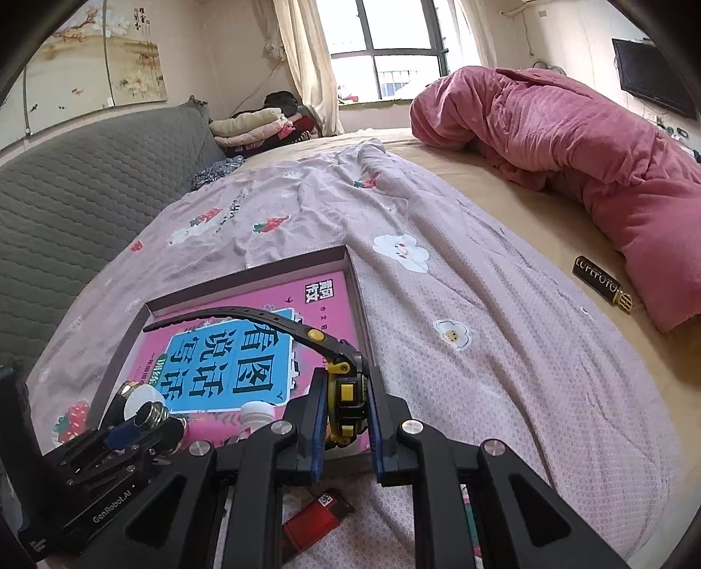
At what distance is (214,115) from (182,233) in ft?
6.802

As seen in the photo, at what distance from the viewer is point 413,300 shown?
24.9 cm

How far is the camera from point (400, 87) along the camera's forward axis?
2542 millimetres

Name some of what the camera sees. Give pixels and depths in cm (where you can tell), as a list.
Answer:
- red lighter (313,521): 12.6 cm
- pink duvet (570,144)
- grey headboard (79,188)
- dark labelled bar (603,282)

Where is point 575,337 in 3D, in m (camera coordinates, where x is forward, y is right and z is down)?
(0.183, 0.214, 0.029)

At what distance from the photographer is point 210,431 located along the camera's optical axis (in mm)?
181

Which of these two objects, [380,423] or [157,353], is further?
[157,353]

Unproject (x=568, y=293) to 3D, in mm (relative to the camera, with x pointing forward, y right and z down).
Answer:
(224, 245, -15)

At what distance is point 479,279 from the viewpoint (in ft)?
0.830

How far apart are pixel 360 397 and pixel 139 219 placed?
44.89 inches

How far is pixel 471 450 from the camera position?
67 millimetres

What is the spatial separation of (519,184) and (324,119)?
7.189 ft

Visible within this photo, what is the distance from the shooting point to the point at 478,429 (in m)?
0.153

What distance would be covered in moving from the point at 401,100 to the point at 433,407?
306.4 centimetres

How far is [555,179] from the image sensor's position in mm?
406

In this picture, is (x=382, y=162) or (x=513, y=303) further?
(x=382, y=162)

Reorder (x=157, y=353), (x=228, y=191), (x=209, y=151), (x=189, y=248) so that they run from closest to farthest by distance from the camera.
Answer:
(x=157, y=353) < (x=189, y=248) < (x=228, y=191) < (x=209, y=151)

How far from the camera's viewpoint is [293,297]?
29.3 centimetres
